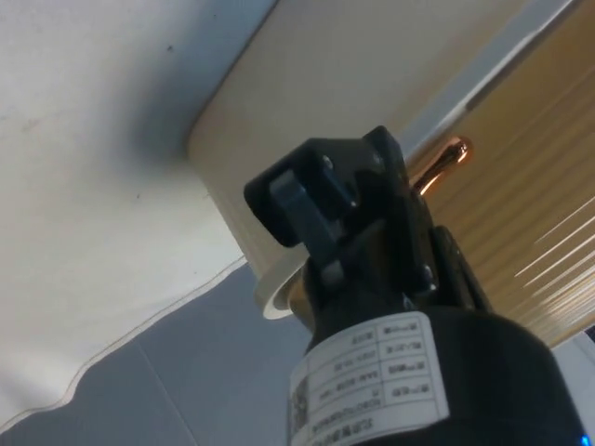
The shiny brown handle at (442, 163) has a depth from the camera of 28.0 centimeters.
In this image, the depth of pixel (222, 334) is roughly 137.3 centimeters.
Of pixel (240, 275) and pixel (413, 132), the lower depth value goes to pixel (413, 132).
